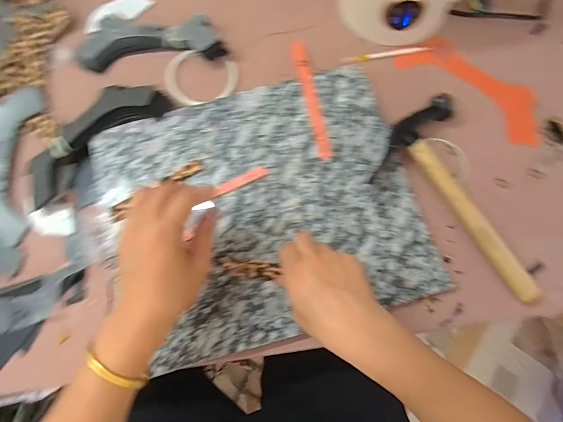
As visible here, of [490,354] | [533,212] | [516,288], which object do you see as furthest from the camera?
[490,354]

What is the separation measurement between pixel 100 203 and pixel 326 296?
0.931 feet

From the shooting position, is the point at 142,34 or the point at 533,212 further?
the point at 142,34

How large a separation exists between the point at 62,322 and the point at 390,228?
0.383m

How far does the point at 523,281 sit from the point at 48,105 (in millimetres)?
617

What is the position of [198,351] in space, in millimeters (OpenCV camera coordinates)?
(-87, 147, 344)

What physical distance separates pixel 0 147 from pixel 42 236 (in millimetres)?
129

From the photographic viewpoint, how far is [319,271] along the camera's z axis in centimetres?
29.1

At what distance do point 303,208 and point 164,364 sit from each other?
0.732 ft

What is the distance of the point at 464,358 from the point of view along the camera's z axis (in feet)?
3.135

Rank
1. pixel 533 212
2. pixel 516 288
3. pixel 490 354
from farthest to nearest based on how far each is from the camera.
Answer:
1. pixel 490 354
2. pixel 533 212
3. pixel 516 288

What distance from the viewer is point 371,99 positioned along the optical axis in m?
0.417

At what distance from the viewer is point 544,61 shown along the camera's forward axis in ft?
1.488

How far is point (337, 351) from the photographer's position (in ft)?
0.884

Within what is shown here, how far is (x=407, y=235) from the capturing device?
371 mm

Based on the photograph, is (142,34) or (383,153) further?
(142,34)

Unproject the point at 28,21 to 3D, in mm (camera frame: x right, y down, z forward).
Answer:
(-355, -266, 461)

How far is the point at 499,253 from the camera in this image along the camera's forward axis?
35.8 centimetres

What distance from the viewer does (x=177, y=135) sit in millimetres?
411

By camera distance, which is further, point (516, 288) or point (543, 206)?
point (543, 206)

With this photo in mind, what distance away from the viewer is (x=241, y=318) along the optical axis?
353 mm

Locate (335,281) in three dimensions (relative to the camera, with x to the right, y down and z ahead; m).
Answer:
(0.047, 0.061, 0.284)

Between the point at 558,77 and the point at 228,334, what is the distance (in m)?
0.544
